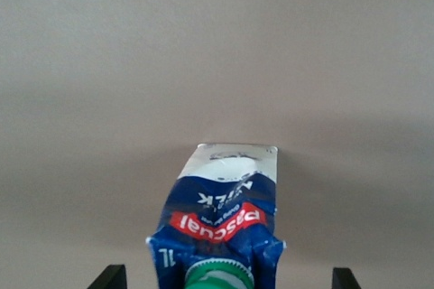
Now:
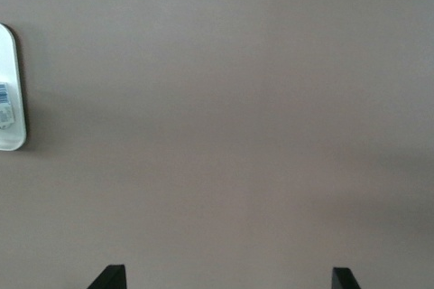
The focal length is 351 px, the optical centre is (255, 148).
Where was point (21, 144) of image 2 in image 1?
out of view
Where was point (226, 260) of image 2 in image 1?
out of view
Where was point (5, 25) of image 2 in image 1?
out of view
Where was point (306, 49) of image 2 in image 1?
[319, 106]
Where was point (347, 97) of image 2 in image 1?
[388, 184]
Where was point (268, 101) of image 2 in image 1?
hidden
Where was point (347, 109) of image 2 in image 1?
[388, 202]
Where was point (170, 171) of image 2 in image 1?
out of view
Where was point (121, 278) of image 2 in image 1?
on the gripper
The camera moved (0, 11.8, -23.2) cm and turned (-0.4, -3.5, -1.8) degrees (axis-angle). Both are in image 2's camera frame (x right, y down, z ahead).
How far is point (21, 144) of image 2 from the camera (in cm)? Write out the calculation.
Match in image 1: out of view, so can't triangulate
Estimated depth ≈ 61.4 cm
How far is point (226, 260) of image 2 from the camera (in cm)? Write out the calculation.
Match in image 1: out of view, so can't triangulate
Estimated depth ≈ 65.3 cm
